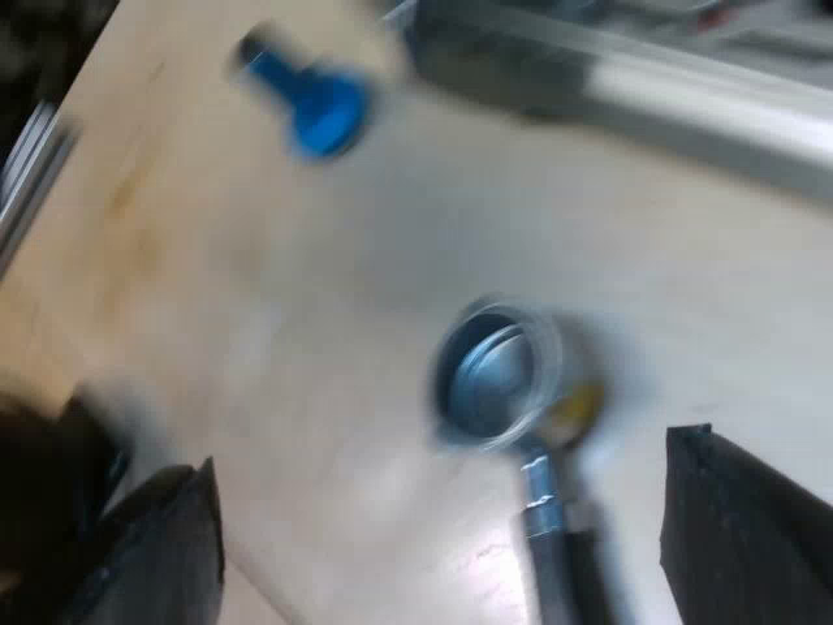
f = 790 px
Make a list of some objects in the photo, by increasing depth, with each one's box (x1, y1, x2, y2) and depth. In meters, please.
black plastic object: [0, 460, 224, 625]; 0.086 m
black plastic object: [661, 424, 833, 625]; 0.087 m
silver metal object: [418, 0, 833, 199]; 0.267 m
silver metal object: [432, 301, 579, 625]; 0.333 m
blue coffee tamper: [237, 29, 370, 158]; 0.436 m
black plastic object: [0, 395, 129, 572]; 0.445 m
silver metal object: [0, 103, 74, 276]; 0.604 m

